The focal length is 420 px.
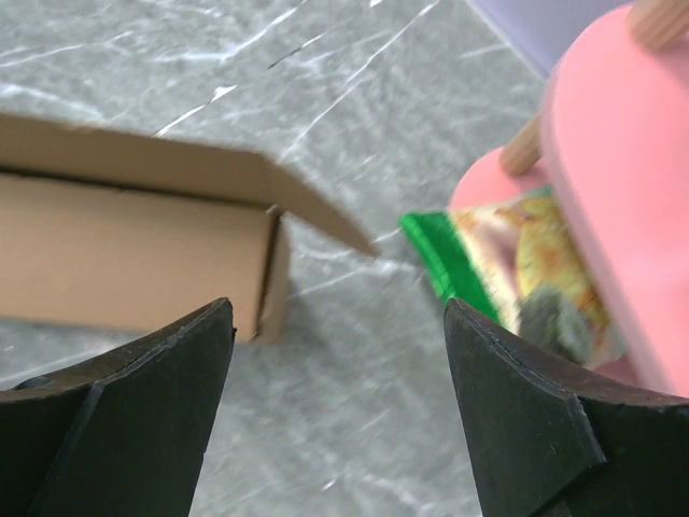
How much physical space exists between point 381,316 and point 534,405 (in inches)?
11.86

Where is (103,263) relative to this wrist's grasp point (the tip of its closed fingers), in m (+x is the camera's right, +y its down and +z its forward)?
(-0.116, -0.015, 0.056)

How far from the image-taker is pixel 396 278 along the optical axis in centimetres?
38.5

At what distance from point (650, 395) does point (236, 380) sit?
32.5 cm

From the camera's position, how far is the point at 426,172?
0.414 meters

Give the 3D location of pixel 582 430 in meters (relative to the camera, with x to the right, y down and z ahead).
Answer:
(0.032, 0.024, 0.059)

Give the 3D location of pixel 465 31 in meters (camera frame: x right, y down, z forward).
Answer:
(0.124, -0.246, 0.460)

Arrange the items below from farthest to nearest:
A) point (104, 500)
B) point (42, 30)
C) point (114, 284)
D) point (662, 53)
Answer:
point (42, 30) → point (662, 53) → point (114, 284) → point (104, 500)

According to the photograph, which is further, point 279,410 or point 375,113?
point 375,113

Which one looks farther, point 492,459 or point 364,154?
point 364,154

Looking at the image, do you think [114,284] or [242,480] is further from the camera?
[242,480]

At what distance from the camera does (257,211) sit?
0.671 ft

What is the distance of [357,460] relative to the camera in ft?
1.129

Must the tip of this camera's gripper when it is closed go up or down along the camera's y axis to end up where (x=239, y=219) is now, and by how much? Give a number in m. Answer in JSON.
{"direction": "up", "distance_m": 0.036}

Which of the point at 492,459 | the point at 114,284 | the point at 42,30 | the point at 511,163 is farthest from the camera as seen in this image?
the point at 42,30

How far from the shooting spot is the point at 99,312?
20.2 centimetres

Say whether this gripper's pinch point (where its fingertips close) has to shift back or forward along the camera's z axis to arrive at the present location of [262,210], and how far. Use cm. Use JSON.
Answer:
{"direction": "forward", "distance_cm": 5.5}

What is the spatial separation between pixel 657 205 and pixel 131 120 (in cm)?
41.5

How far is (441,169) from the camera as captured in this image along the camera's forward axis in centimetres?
41.6

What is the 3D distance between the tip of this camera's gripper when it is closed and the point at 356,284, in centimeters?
23.0

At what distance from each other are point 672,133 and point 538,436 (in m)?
0.222

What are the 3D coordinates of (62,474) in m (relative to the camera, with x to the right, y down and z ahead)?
(-0.045, 0.034, 0.064)

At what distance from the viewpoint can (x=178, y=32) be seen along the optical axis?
0.419m

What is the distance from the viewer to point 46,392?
0.214 ft

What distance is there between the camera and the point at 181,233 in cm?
20.5

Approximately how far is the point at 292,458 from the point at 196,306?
0.198 metres

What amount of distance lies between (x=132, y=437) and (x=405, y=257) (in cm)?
32.3
